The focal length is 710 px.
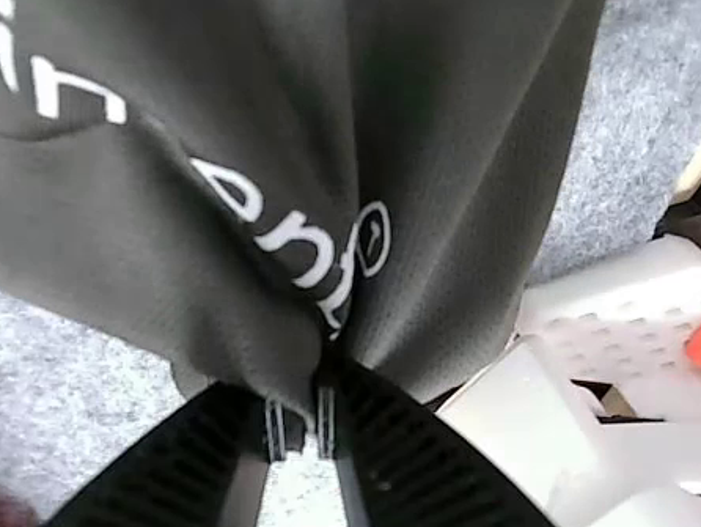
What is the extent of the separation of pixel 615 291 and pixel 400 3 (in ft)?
0.35

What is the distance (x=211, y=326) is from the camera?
0.394ft

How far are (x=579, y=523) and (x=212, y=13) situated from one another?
131mm

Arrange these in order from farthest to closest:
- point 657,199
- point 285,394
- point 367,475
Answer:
point 657,199 > point 285,394 > point 367,475

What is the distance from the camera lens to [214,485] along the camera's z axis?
0.10m

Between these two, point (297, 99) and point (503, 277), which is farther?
point (503, 277)

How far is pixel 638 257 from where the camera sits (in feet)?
0.65

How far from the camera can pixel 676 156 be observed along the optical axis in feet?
0.61

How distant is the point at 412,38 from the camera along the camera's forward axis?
12.8 cm

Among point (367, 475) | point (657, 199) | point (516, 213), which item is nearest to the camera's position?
point (367, 475)

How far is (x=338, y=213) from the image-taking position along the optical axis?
12.9 cm

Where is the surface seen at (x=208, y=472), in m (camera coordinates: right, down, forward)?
(-0.020, 0.029, 0.098)

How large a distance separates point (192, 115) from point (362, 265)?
0.143 ft

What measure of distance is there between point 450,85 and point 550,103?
0.03 metres

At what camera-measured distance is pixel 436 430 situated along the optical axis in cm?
10.7

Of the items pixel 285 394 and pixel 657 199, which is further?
pixel 657 199

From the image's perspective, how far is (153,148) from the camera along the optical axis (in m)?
0.12

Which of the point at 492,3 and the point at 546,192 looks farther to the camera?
the point at 546,192

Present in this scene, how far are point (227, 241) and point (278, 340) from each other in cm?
1.9

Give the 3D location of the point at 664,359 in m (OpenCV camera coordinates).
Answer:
(0.093, 0.028, 0.216)

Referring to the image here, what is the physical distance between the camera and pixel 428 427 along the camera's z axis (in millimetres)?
107

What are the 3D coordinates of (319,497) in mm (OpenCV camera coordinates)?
(-11, 81, 250)

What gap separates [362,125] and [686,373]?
0.467 feet
